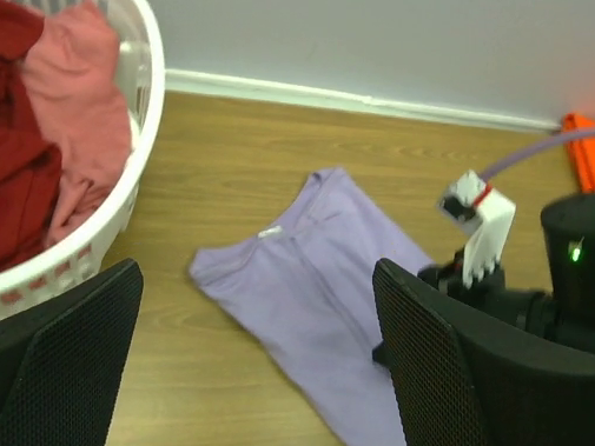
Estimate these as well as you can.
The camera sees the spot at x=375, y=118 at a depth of sixty-eight centimetres.
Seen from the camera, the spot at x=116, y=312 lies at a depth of thirteen centimetres.
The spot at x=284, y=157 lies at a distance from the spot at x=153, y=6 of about twenty-four centimetres.
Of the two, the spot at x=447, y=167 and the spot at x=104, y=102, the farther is the spot at x=447, y=167.
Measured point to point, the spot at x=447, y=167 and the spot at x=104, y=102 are forty-six centimetres apart.
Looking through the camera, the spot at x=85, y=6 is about forty-seven centimetres away.
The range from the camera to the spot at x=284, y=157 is sixty centimetres.
